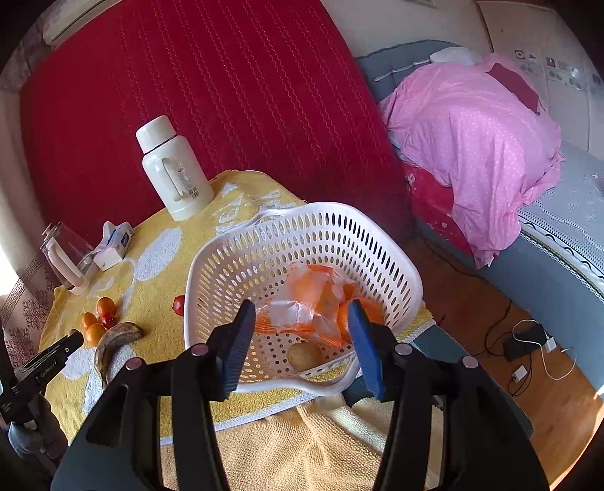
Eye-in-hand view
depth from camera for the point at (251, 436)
I'd say 12.9 cm.

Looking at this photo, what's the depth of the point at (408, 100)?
Somewhere near 97.9 cm.

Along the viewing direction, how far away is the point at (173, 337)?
23.8 cm, roughly.

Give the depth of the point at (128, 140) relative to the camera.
68.8 cm from the camera.

